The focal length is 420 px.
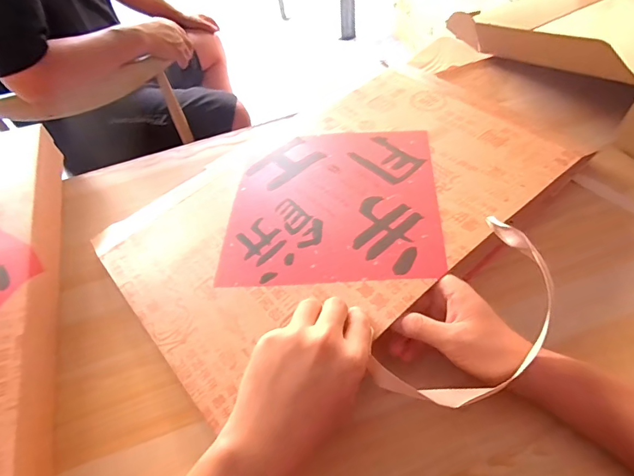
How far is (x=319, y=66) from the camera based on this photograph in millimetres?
2417

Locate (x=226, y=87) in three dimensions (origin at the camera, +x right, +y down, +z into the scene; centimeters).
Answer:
(-30.4, -50.8, 140.8)

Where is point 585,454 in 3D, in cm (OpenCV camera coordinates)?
(22.6, 18.3, 35.3)

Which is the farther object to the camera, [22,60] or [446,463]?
[22,60]

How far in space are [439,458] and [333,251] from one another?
8.41 inches

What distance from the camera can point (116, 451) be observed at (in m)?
0.397

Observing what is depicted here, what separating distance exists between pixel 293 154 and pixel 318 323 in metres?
0.294

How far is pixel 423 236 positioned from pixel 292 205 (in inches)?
6.02

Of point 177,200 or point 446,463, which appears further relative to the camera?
point 177,200

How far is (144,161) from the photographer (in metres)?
0.627

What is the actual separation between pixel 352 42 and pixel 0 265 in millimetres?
2151

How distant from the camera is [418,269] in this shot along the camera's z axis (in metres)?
0.404

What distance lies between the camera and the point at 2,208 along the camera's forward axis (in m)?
0.501

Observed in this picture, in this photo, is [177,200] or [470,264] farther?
[177,200]

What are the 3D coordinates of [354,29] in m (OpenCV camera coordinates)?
(0.192, -1.074, 2.153)

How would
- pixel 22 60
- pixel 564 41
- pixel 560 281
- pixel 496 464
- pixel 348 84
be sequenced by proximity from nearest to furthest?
pixel 496 464, pixel 560 281, pixel 564 41, pixel 22 60, pixel 348 84

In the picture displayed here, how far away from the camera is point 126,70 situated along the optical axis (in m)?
0.856

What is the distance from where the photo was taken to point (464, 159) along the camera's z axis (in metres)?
0.504

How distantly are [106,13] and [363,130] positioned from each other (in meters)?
0.839

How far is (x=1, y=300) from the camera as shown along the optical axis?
0.435 m

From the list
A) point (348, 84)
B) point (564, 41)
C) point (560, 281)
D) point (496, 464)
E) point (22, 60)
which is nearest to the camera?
point (496, 464)

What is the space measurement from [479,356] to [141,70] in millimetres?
856

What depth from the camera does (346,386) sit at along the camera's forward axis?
30.2 cm
